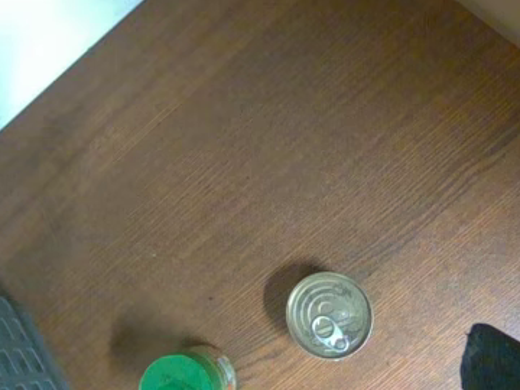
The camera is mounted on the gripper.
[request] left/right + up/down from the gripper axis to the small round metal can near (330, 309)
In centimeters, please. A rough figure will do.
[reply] The in-plane displacement from the gripper axis to the small round metal can near (330, 309) amounts to 9 centimeters to the right and 21 centimeters down.
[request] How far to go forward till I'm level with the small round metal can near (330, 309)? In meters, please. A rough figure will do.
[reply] The small round metal can near (330, 309) is 0.26 meters ahead.
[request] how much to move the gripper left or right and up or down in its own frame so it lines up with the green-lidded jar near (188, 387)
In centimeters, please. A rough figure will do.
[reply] Aligning the claw with the green-lidded jar near (188, 387) in the gripper frame takes 3 centimeters to the left and 24 centimeters down.
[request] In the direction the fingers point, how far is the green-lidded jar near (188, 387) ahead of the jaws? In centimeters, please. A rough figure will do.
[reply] It's 20 centimeters.
